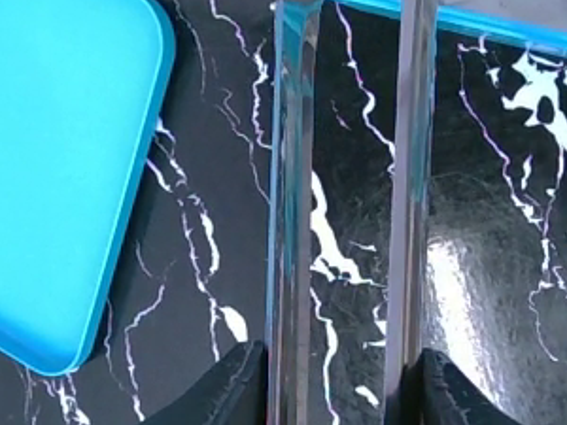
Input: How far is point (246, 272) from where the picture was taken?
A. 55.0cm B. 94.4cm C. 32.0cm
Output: C. 32.0cm
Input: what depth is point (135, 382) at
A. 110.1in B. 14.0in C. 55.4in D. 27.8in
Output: B. 14.0in
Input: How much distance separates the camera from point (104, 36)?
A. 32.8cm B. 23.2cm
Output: A. 32.8cm
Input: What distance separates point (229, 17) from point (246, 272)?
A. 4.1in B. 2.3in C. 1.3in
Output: A. 4.1in
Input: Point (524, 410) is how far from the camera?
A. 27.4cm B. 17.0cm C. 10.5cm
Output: A. 27.4cm
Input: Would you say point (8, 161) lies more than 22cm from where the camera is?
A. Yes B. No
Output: A. Yes
